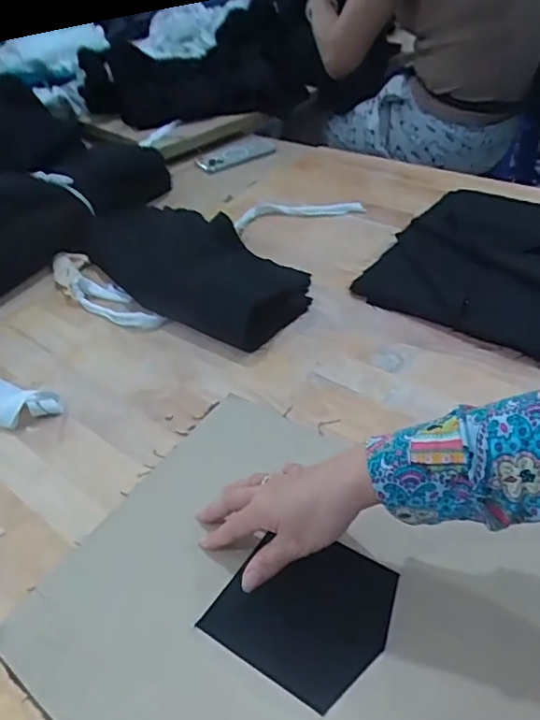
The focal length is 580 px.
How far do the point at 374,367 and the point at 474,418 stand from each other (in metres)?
0.27

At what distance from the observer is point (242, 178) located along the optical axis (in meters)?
1.07

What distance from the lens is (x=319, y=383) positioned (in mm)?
626

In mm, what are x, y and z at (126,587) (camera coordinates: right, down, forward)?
(-115, 182, 461)

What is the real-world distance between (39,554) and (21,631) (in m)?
0.07

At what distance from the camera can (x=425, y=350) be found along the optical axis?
0.65 meters

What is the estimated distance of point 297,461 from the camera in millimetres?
537

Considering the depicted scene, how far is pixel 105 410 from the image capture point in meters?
0.62

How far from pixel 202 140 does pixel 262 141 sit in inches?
5.32

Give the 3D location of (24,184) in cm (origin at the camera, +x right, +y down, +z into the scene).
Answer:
(-40.0, -28.5, 93.7)

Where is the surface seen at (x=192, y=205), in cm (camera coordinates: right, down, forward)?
(-13.8, -27.8, 103.3)

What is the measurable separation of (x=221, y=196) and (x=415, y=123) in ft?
1.71

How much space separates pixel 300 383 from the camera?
0.63 meters

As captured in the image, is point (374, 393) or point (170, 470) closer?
point (170, 470)

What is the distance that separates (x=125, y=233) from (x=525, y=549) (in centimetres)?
69.2

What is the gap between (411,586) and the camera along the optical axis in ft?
1.43

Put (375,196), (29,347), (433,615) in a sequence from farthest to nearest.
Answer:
(375,196)
(29,347)
(433,615)

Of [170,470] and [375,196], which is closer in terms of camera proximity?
[170,470]

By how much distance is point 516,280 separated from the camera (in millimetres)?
701

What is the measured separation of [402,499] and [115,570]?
24.4cm

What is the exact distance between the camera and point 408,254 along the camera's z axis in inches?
30.63

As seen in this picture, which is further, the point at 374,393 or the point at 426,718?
the point at 374,393

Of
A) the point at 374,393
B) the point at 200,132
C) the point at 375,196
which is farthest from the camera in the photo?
the point at 200,132
